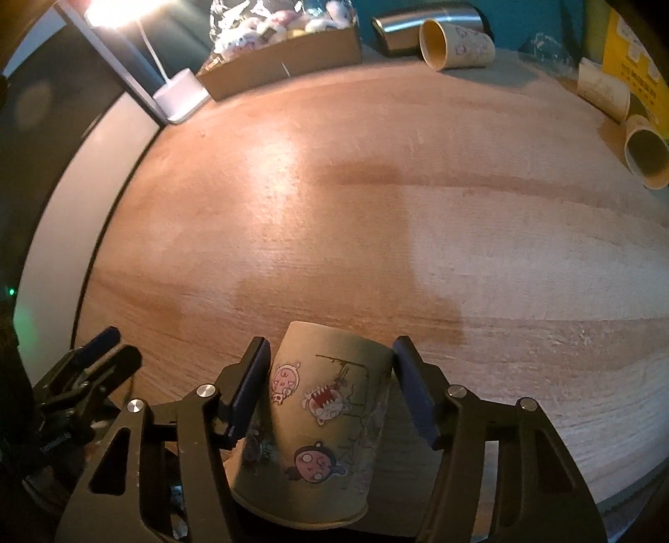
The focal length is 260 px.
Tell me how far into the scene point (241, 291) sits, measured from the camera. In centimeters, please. 18.4 centimeters
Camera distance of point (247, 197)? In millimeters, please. 219 millimeters
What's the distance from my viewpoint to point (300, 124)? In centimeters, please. 24.0 centimeters
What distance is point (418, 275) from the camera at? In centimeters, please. 15.4 centimeters
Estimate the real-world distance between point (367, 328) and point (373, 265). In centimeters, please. 4.1 centimeters
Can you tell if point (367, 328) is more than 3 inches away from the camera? yes
